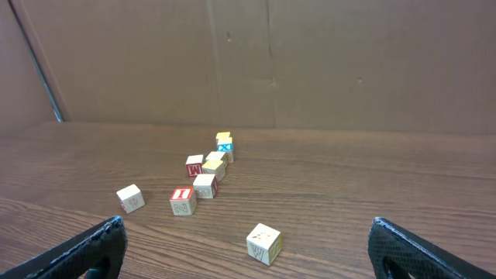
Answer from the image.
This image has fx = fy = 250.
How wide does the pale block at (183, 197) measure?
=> 39 mm
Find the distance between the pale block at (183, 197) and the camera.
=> 376 mm
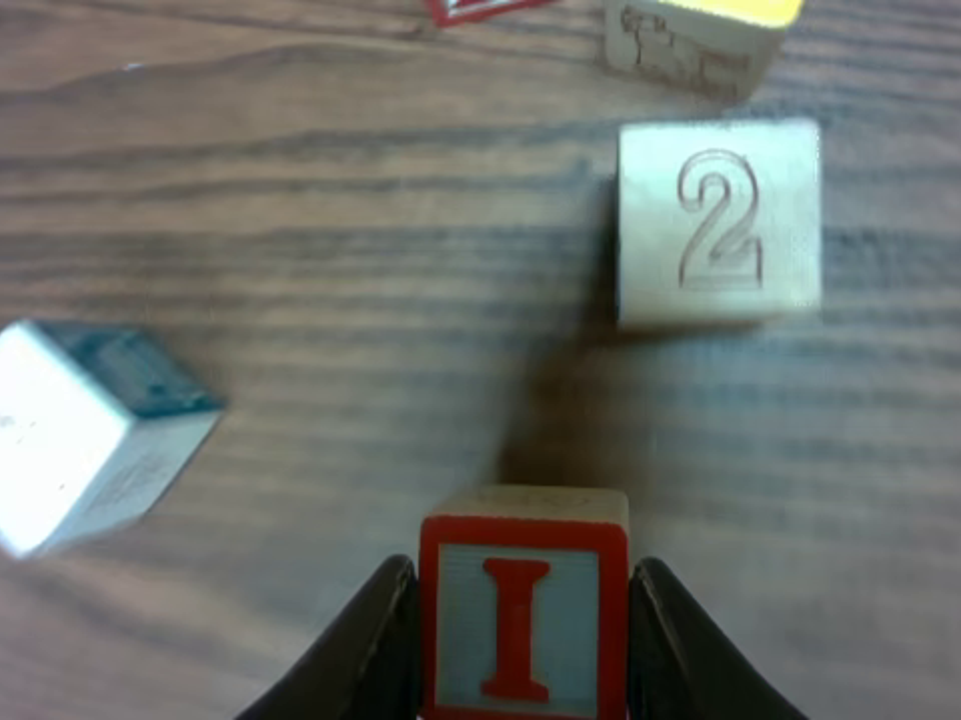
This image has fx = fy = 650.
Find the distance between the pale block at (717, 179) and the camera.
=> 98 mm
